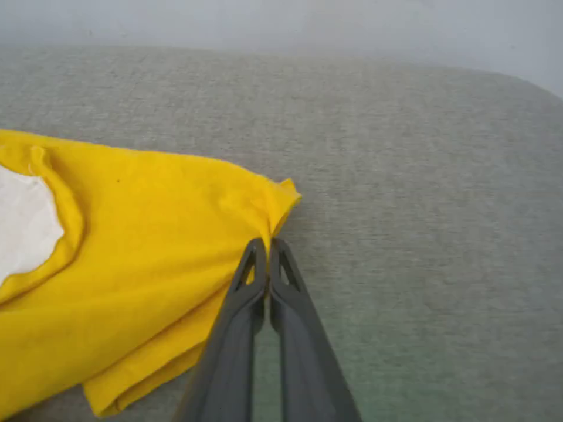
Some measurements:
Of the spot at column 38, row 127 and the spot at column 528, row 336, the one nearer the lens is the spot at column 528, row 336.
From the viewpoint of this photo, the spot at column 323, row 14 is 256 millimeters away.
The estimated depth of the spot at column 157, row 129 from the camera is 172 millimeters.
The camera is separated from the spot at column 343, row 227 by 156 millimeters.
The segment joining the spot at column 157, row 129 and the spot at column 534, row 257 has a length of 229 millimeters.
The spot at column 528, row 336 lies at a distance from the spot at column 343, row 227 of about 103 millimeters.
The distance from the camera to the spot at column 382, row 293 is 141 millimeters.
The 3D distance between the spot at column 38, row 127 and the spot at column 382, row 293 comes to 219 millimeters.
